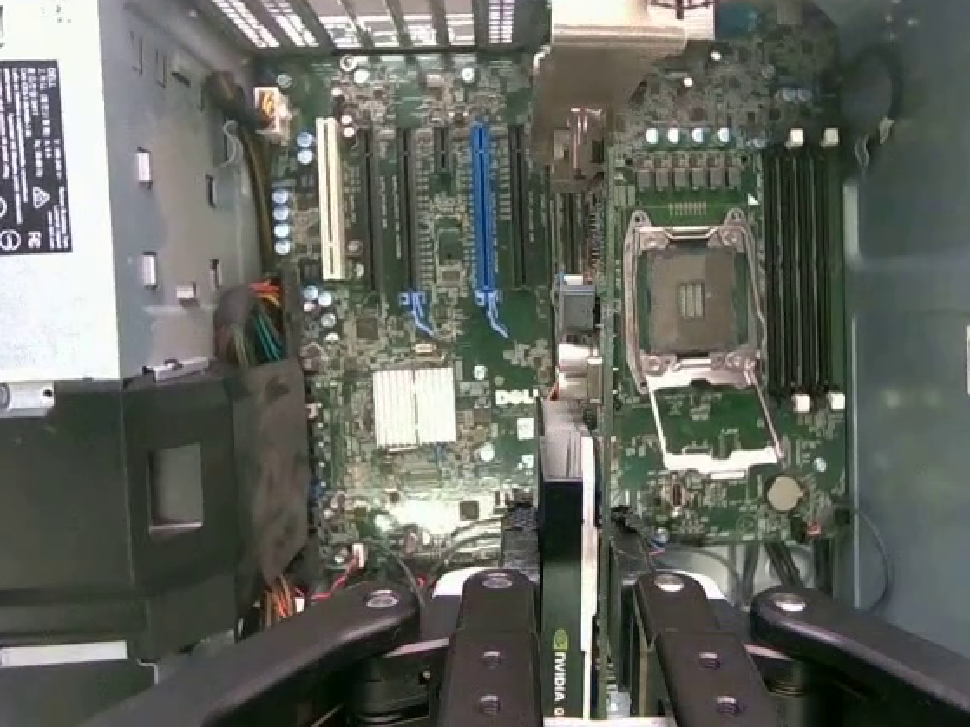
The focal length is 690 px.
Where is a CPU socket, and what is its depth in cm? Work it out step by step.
Pixel: (691, 285)
Opposite edges: (690, 226), (694, 382)
Span in the image = √((694 - 690)² + (382 - 226)²) = 156 px
True span ≈ 8.8 cm
Depth = focal length × true span / span in the image = 690 × 8.8 / 156 = 38.9 cm
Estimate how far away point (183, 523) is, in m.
0.25
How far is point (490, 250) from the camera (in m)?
0.38
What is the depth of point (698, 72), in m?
0.39
